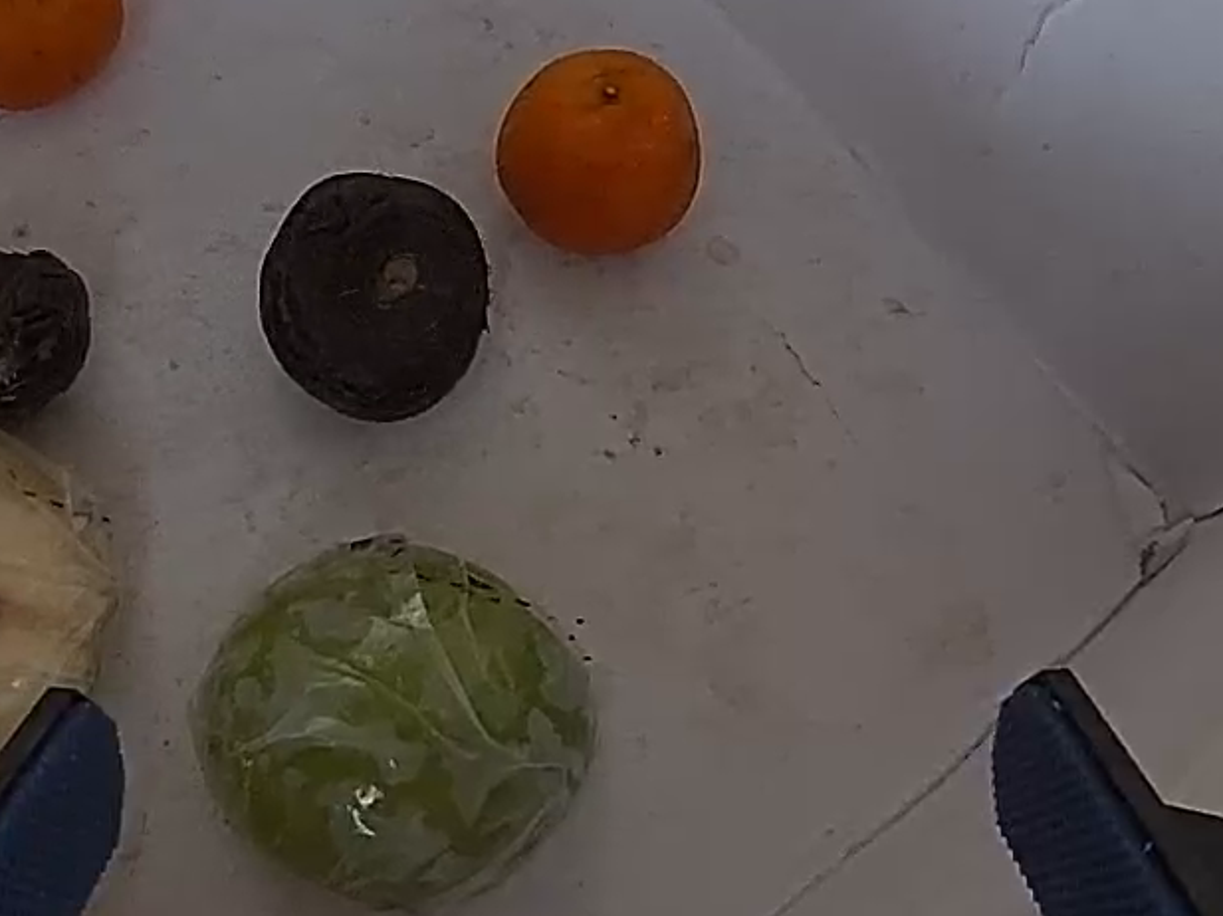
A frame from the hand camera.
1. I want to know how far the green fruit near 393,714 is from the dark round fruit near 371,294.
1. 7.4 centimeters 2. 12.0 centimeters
1. 7.4 centimeters
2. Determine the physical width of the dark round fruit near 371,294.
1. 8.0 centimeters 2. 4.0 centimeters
2. 4.0 centimeters
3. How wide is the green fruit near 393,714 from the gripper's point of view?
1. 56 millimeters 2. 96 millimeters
1. 56 millimeters
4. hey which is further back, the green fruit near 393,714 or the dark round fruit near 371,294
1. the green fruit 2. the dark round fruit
2. the dark round fruit
